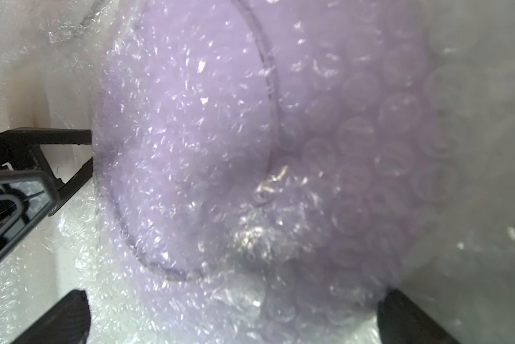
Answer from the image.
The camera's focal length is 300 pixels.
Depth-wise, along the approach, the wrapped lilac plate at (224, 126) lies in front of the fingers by 38mm.
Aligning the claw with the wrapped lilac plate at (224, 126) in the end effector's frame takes 4mm left and 41mm up.
